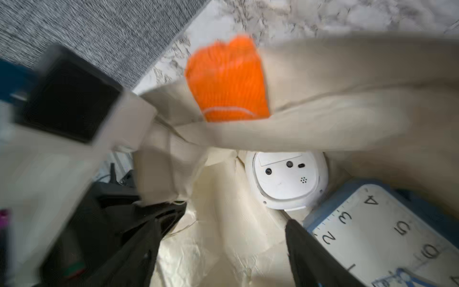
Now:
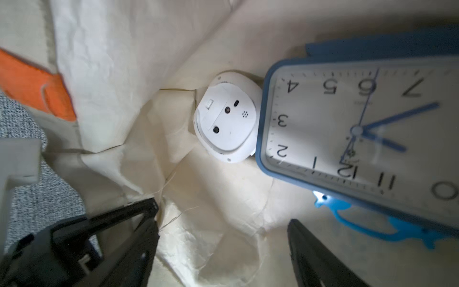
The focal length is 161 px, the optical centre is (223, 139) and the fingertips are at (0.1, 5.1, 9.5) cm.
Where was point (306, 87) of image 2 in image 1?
[382, 211]
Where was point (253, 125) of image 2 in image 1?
[305, 194]
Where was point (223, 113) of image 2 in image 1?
[283, 163]
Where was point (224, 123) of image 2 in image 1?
[279, 172]
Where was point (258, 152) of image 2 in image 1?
[306, 224]
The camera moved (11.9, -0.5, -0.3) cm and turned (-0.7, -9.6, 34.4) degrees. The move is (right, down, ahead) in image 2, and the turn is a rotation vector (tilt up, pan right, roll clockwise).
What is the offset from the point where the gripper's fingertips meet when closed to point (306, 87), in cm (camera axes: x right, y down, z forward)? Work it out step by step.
Match in image 1: (382, 211)
Lens distortion: small
Corrected for the turn = (382, 211) rotated by (0.7, 9.6, -34.4) degrees = (463, 90)
Parallax in x = 463 - 306 = 157 px
Pixels from centre = 463 - 223 = 240 px
Depth = (focal length * move right - pixels from centre * move ahead) / parallax = (161 * 11.9 - 240 * (-0.3)) / 157 = (1915.9 - (-72)) / 157 = 1987.9 / 157 = 12.7 cm
Right of the camera ≈ 6.6 cm
Down from the camera ≈ -3.9 cm
From the fingertips = (right, down, depth) - fingertips = (6.6, -3.9, 12.7) - (0.1, 5.1, 9.5) = (6.5, -9.0, 3.2) cm
Between the fingers? no
